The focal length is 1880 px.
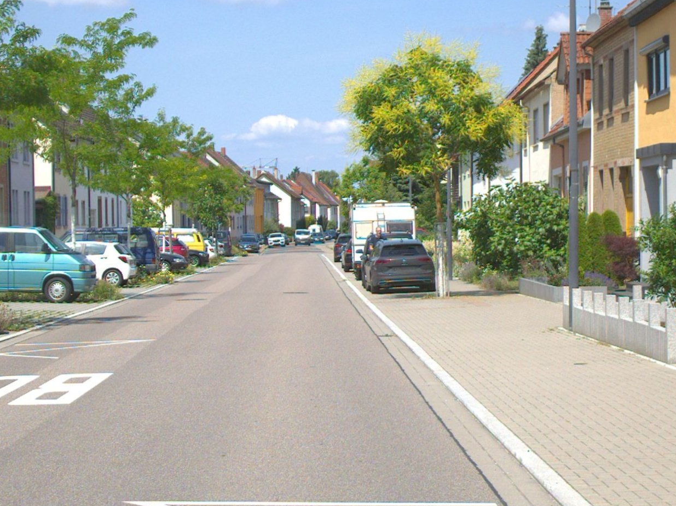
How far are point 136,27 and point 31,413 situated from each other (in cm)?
3355

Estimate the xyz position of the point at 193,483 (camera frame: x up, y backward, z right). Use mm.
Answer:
(-1443, -11798, -910)

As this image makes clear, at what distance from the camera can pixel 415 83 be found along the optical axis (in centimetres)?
4415

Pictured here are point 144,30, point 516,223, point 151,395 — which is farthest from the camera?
point 516,223

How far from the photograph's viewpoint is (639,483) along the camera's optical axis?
37.9ft

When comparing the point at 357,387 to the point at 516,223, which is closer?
the point at 357,387

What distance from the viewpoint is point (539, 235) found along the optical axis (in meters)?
54.4

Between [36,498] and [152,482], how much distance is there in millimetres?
980

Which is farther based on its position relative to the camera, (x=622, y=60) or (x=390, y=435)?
(x=622, y=60)

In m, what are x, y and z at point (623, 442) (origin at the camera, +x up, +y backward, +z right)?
(-1.38, -13.73, 2.08)

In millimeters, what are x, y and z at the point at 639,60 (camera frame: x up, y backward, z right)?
(4903, -48139, 7703)

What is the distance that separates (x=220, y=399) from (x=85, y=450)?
439 centimetres

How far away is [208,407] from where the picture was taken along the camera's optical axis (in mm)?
17022

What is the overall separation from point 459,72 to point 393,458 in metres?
30.9

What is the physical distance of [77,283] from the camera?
152ft

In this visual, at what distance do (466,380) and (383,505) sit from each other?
359 inches

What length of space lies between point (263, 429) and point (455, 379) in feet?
18.6

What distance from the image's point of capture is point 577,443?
45.1 ft

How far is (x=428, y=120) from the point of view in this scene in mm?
43835

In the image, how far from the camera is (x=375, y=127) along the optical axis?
145 ft

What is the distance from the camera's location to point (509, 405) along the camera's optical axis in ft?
55.9

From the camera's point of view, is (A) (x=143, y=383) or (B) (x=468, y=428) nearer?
(B) (x=468, y=428)

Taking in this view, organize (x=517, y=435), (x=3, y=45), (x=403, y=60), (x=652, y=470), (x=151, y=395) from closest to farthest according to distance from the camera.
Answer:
1. (x=652, y=470)
2. (x=517, y=435)
3. (x=151, y=395)
4. (x=3, y=45)
5. (x=403, y=60)
